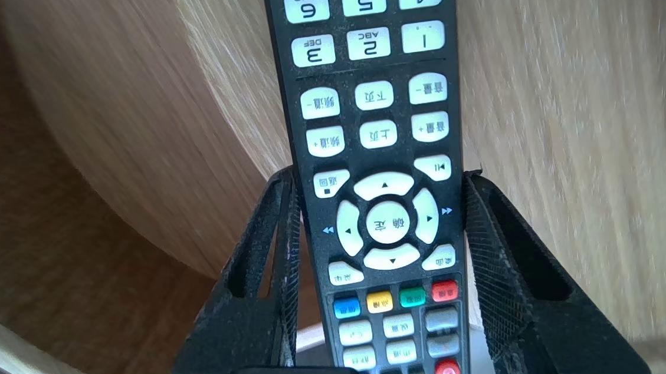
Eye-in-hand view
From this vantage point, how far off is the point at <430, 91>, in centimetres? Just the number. 10
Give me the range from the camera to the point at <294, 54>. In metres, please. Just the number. 0.10
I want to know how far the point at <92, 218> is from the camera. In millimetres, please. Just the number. 253
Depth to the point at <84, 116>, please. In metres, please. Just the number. 0.25
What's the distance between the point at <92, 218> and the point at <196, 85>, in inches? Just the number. 4
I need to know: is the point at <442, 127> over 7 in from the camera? No
